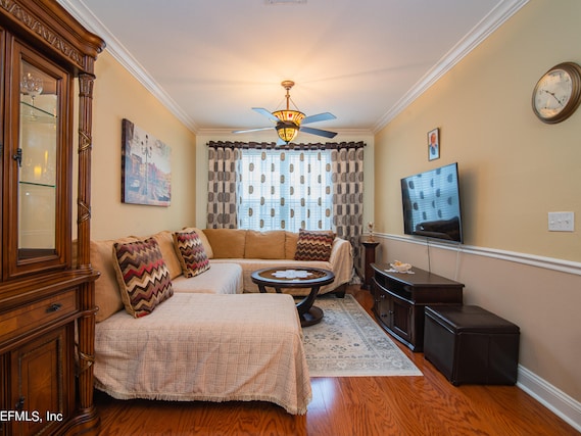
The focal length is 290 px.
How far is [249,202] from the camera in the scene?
16.7 feet

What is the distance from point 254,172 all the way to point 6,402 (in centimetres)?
428

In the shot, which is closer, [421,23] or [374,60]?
[421,23]

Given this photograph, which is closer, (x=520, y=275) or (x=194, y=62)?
(x=520, y=275)

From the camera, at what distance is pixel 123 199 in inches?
105

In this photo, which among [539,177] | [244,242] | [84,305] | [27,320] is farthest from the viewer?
[244,242]

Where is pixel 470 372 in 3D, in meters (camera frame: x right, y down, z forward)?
(1.20, 1.04, 2.04)

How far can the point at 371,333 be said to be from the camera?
114 inches

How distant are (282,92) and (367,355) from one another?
9.56 feet

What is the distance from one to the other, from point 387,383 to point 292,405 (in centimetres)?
81

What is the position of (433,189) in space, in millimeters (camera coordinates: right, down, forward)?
(1392, -280, 2945)

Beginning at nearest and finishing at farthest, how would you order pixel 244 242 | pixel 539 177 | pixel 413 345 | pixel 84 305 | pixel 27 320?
pixel 27 320, pixel 84 305, pixel 539 177, pixel 413 345, pixel 244 242

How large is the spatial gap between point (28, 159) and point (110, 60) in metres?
1.67

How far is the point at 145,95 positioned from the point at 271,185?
244cm

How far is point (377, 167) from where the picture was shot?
4.99m

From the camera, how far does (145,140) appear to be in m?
3.09

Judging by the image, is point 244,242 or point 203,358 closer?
point 203,358

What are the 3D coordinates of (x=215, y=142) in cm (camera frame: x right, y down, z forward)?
(-128, -129, 495)

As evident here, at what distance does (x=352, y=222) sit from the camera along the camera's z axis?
16.4 ft

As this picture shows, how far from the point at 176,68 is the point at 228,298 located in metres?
2.34

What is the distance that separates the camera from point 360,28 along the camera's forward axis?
230 cm

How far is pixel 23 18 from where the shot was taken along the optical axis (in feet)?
3.75

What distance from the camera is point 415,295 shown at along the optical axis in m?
2.53
